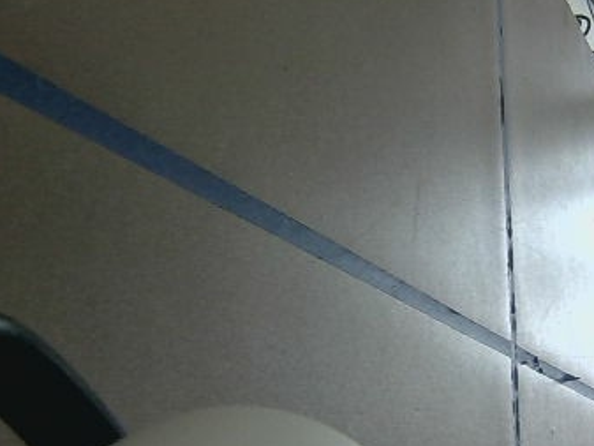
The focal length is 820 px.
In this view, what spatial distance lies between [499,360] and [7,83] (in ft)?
1.156

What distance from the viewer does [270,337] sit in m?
0.298

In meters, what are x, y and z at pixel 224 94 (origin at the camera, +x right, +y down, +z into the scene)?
(-0.025, -0.046, 0.296)

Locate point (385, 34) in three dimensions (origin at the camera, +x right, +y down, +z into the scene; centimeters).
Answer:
(4.5, -9.7, 41.7)

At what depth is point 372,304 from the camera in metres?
0.364

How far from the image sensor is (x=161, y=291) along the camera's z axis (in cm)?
25.5

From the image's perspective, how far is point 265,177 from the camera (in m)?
0.309

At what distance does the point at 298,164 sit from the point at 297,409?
0.314 feet

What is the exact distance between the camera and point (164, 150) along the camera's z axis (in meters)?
0.265

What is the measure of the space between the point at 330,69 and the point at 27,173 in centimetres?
17.5

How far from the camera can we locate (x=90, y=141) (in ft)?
0.787

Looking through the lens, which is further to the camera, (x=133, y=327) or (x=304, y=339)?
(x=304, y=339)

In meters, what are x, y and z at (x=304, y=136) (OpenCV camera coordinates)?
(0.003, -0.035, 0.336)

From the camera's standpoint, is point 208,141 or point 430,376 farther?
point 430,376

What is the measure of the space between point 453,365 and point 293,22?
200 millimetres

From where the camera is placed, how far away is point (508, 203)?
54.8 cm

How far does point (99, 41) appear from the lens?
0.248 meters

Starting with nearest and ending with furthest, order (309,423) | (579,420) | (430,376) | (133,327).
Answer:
(309,423) < (133,327) < (430,376) < (579,420)

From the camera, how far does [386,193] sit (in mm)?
392

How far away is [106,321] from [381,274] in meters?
0.168

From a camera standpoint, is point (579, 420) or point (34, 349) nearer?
point (34, 349)

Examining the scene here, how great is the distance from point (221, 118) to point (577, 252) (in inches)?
18.85

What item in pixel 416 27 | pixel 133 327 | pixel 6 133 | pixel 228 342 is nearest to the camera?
pixel 6 133
